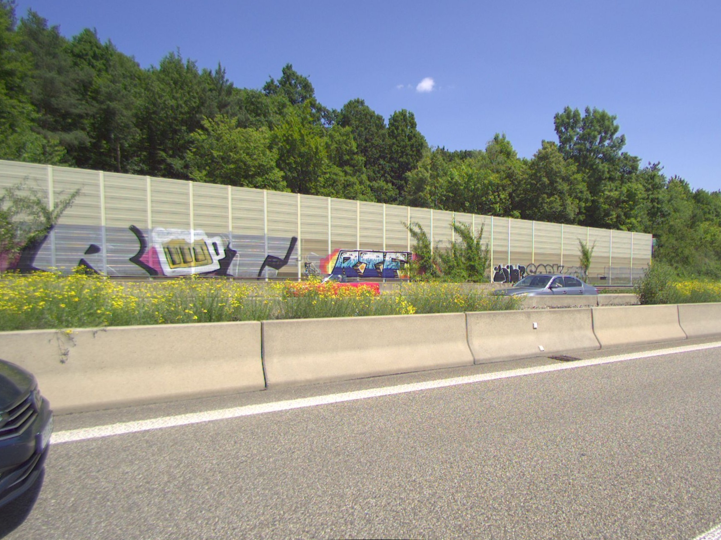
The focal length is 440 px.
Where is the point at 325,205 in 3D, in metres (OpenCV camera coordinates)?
(-2.15, -3.87, 27.81)

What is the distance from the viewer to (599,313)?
9.31 meters

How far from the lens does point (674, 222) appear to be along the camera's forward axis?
222 feet

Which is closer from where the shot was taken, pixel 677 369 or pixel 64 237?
pixel 677 369

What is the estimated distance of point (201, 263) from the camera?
80.3 ft

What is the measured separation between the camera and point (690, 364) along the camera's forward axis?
7.27 m

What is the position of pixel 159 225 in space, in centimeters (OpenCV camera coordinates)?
(-1035, -219, 2341)

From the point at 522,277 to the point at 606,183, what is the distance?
17945 millimetres

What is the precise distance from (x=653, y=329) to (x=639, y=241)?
143ft

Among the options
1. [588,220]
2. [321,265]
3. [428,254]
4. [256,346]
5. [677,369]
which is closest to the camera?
[256,346]

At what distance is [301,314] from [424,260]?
24.9 m

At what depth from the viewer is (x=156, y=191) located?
23.3m

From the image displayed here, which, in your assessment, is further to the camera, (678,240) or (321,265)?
(678,240)

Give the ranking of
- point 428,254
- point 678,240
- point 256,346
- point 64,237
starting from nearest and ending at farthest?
1. point 256,346
2. point 64,237
3. point 428,254
4. point 678,240

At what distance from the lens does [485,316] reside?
25.3ft

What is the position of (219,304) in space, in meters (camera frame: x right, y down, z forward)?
(-2.02, 0.47, 6.45)

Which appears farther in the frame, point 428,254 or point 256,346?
point 428,254

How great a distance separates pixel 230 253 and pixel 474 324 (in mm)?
19948

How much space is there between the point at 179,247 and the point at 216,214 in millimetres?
2579

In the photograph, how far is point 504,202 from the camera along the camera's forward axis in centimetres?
4616

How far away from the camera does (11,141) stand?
22.1m

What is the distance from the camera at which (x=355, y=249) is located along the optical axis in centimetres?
2897

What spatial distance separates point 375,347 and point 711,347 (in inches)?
295
